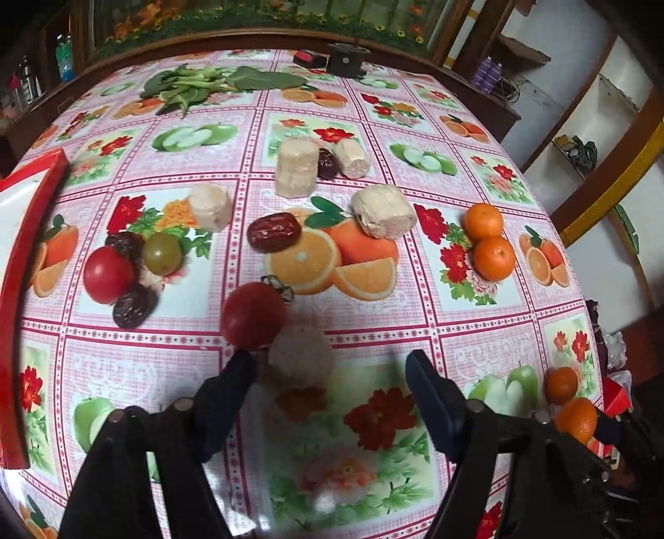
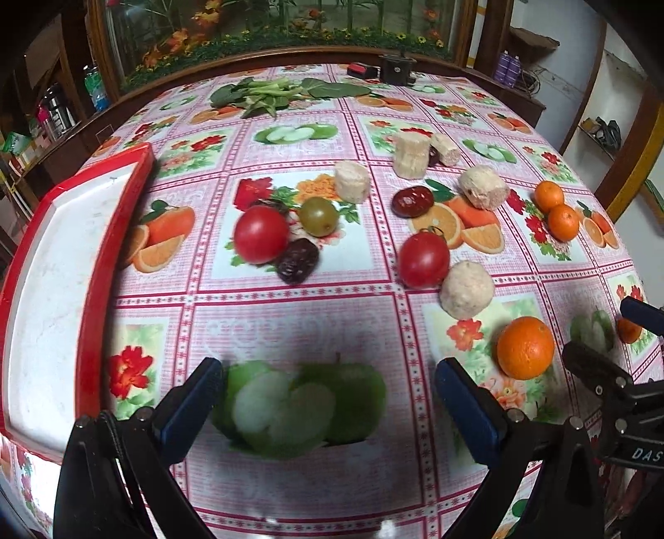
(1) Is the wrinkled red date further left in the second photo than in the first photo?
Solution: No.
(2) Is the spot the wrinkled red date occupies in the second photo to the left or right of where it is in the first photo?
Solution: Right.
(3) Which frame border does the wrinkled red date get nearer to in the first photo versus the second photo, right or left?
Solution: Left.
